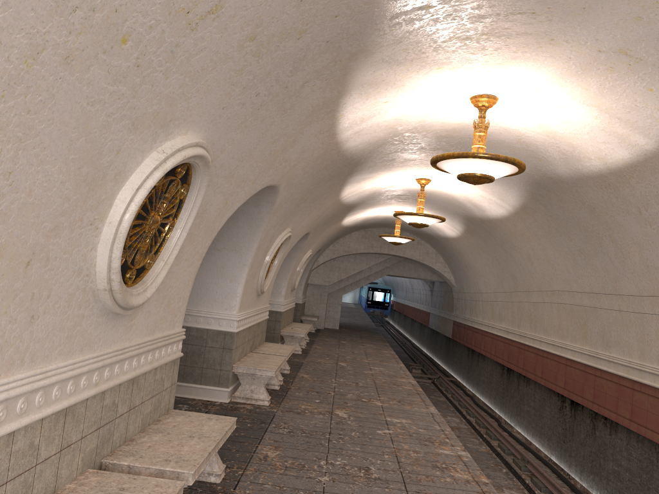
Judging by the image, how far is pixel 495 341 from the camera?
1513cm

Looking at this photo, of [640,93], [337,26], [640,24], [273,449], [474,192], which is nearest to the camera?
[337,26]

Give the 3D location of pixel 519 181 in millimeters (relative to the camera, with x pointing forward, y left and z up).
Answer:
(8952, -2983, 1035)

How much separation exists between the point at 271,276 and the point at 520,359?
6379 mm

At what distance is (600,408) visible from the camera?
28.9 feet

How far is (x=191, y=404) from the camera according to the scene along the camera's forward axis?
7.53 meters

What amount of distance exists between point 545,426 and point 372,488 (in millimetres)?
7298

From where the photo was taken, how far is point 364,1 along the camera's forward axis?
363 cm

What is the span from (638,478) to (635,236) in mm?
3317

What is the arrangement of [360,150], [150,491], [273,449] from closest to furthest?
1. [150,491]
2. [273,449]
3. [360,150]

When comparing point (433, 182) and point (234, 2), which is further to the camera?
point (433, 182)

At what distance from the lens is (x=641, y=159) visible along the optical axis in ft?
19.8

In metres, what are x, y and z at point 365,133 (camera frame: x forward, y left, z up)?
(7.01, -0.45, 1.39)

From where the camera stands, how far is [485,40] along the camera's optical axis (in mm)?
4782

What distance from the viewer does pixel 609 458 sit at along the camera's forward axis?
856cm

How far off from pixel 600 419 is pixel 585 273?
232 cm

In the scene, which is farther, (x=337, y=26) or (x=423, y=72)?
(x=423, y=72)

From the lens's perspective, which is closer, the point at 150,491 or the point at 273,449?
the point at 150,491

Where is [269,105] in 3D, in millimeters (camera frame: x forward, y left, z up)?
(4295, 453, 1068)

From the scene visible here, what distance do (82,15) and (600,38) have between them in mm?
3979

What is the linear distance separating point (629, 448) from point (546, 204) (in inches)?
147

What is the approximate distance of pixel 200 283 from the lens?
8015 mm

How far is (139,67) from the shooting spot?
2560mm
